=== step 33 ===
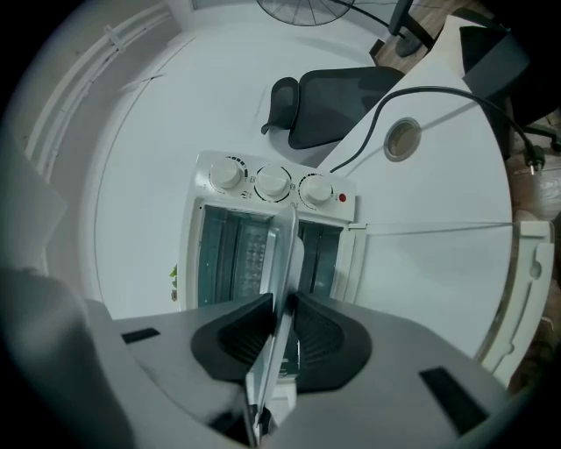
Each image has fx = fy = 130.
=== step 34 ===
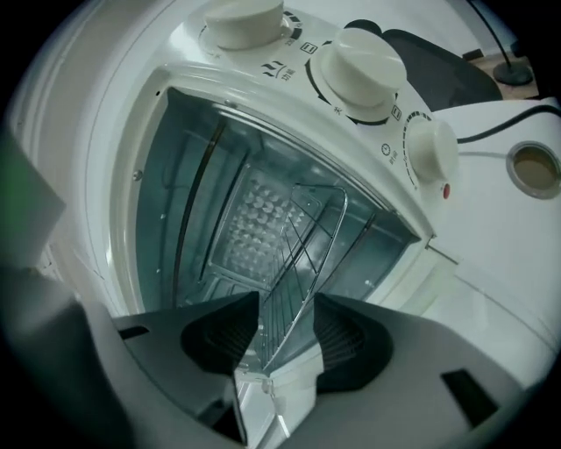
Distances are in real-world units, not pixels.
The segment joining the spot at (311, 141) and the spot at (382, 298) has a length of 141 mm.
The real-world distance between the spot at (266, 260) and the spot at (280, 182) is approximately 209 mm.
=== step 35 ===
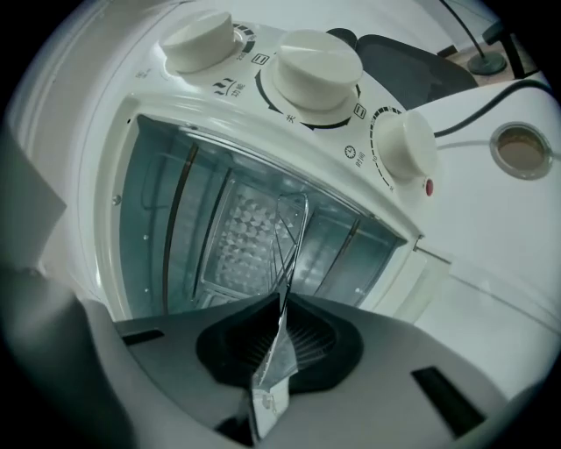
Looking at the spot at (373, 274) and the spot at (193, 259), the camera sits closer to the spot at (373, 274).
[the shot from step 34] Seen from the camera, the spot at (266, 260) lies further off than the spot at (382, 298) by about 263 mm.
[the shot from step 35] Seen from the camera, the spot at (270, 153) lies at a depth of 58 mm.
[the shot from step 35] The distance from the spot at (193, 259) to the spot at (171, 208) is 191 mm.
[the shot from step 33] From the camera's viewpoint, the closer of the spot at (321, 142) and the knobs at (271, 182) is the knobs at (271, 182).
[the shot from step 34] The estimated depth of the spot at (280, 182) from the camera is 290 mm.
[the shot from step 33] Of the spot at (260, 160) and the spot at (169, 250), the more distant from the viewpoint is the spot at (169, 250).
